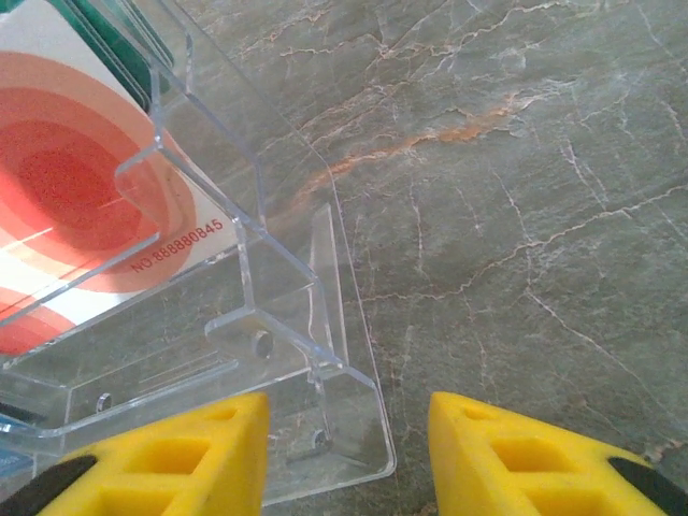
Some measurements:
Which is closest to the camera between pixel 588,264 and pixel 314,84? Pixel 588,264, I think.
What's the range from the camera to pixel 398,393? Answer in cm. The depth is 11.2 cm.
I'd like the distance from the camera to pixel 576,320. Answer in cm. It's 9.9 cm away.
distance camera pixel 436,468
Answer in cm. The depth is 8.6 cm.
how far apart pixel 588,264 and pixel 549,283
Answer in cm. Around 1.0 cm.
